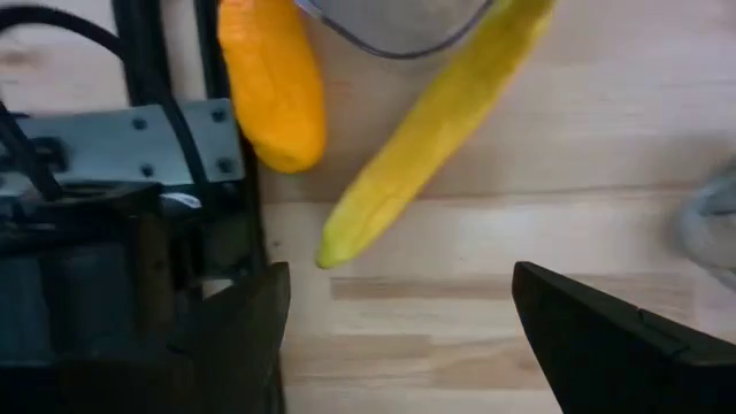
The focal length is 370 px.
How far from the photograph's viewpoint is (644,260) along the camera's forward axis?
236 mm

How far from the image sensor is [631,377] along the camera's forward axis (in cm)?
6.5

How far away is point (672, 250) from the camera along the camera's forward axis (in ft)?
0.763

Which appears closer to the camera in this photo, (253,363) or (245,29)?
(253,363)

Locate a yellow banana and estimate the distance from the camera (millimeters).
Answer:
(426, 132), 215 millimeters

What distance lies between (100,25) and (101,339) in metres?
0.239

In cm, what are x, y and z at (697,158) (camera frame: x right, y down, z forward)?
(19.6, -3.1, 22.1)

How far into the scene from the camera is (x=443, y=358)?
0.267 meters

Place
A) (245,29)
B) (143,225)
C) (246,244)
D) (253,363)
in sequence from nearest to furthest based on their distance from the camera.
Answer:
1. (253,363)
2. (143,225)
3. (245,29)
4. (246,244)

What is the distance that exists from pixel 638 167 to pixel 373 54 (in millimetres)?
179

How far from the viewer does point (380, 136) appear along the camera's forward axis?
0.800ft

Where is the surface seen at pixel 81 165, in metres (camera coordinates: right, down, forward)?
(-0.197, -0.031, 0.250)

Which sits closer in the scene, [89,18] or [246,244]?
[246,244]

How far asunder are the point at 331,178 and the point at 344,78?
0.215ft

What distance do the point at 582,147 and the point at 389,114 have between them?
0.122 m

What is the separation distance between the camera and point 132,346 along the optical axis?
6.0cm

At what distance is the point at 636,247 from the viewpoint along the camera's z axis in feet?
0.772

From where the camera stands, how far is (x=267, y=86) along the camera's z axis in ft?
0.643

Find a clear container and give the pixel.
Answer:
(397,29)
